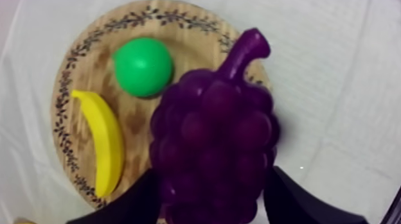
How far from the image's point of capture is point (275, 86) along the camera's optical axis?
0.294m

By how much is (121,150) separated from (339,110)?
0.287 metres

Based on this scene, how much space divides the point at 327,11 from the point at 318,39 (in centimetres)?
4.4

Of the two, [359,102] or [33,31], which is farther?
[33,31]

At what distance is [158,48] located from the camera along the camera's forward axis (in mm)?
274

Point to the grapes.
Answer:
(213, 157)

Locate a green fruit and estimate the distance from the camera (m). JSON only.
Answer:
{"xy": [143, 66], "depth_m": 0.263}

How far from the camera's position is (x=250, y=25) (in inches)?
11.60

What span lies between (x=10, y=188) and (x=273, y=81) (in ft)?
1.839

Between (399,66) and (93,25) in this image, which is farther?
(93,25)

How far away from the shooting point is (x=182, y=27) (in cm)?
30.7

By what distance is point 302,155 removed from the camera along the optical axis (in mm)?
292

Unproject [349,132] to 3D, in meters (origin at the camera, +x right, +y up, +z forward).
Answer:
(0.191, -0.027, 0.278)

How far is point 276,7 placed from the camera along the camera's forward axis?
0.287 meters

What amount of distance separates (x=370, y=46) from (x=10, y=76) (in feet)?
2.020

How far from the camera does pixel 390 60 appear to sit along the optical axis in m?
0.258

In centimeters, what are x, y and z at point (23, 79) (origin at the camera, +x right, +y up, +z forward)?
(-33.3, 6.2, 37.7)

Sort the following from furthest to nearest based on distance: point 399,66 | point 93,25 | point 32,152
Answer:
point 32,152 > point 93,25 > point 399,66

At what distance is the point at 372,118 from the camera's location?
26.9 cm
